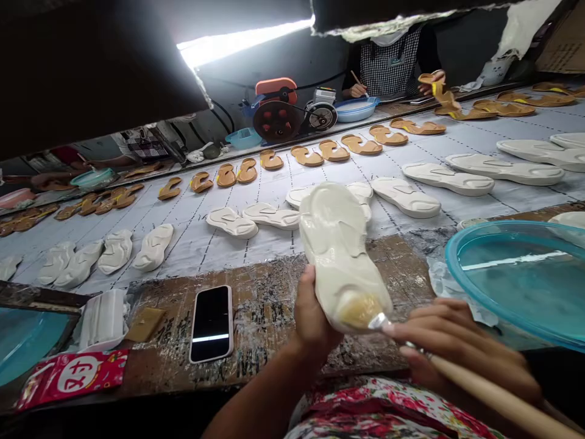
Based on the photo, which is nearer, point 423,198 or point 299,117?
point 423,198

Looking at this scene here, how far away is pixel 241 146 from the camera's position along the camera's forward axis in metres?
1.13

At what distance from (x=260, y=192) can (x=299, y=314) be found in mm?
639

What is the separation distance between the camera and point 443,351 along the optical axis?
0.13 metres

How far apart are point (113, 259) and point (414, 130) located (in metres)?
1.30

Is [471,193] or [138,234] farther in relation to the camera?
[138,234]

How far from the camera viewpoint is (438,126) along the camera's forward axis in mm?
807

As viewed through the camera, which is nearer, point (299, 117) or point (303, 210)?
point (303, 210)

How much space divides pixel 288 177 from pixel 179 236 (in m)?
0.50

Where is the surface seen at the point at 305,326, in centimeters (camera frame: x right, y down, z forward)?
(1.2, 13.4, 18.3)

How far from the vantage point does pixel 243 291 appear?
409mm

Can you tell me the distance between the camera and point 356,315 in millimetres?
178

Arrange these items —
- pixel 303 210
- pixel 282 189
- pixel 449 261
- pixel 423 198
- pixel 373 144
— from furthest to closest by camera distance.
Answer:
1. pixel 373 144
2. pixel 282 189
3. pixel 423 198
4. pixel 449 261
5. pixel 303 210

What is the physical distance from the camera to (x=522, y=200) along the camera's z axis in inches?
18.28

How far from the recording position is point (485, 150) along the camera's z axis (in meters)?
0.63

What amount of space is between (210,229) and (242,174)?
401mm

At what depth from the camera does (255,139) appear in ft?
3.69

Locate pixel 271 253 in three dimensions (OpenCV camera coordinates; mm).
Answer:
(-55, 117, 504)

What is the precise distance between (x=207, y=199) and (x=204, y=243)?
0.32 meters

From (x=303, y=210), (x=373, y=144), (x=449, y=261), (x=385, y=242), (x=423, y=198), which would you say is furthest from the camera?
(x=373, y=144)

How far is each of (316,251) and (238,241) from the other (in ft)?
1.32

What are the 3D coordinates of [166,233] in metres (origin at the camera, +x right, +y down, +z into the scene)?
(-0.439, 0.065, 0.674)

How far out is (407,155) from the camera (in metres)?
0.71
